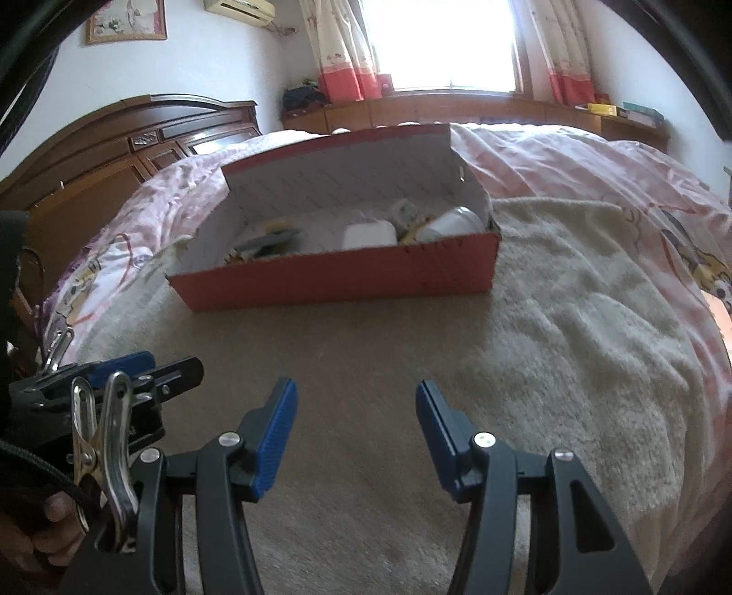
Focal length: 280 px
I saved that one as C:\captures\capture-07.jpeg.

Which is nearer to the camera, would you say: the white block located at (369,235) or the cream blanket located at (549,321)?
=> cream blanket
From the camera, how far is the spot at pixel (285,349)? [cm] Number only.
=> 19.5
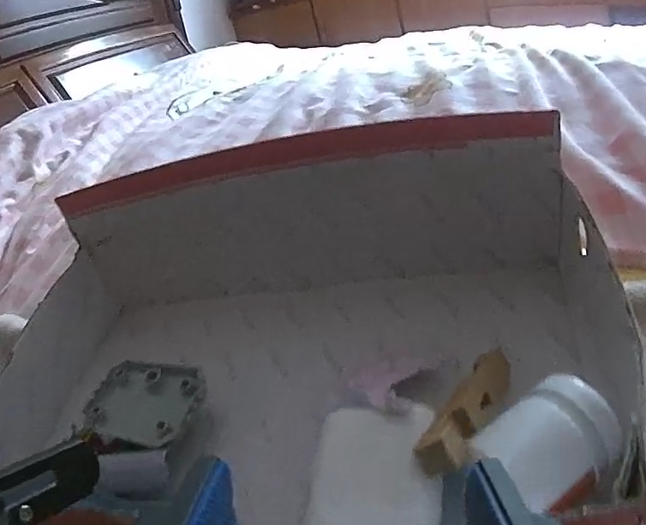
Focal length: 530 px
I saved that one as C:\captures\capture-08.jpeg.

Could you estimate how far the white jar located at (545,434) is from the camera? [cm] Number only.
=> 13.9
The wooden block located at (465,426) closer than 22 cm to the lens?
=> yep
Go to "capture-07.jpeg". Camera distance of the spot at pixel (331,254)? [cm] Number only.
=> 17.7
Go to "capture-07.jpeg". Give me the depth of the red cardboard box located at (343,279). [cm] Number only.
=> 19.4
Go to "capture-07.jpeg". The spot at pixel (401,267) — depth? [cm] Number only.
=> 18.0
